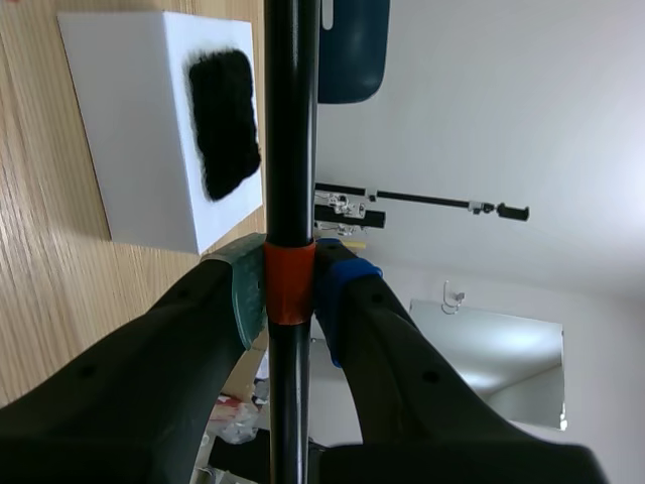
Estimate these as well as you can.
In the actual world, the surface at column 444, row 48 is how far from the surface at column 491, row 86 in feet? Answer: I'd say 0.7 ft.
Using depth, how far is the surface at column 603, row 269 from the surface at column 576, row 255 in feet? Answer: I get 0.7 ft.
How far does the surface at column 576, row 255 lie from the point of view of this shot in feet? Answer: Looks like 6.7 ft.
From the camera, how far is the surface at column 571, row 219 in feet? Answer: About 5.9 ft from the camera.
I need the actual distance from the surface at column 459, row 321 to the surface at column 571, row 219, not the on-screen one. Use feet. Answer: Best guess: 3.2 ft.
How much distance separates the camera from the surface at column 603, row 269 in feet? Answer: 6.9 ft from the camera.
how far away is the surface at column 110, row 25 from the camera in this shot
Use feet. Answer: It's roughly 0.7 ft from the lens.
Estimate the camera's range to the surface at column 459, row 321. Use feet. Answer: Depth: 8.2 ft.
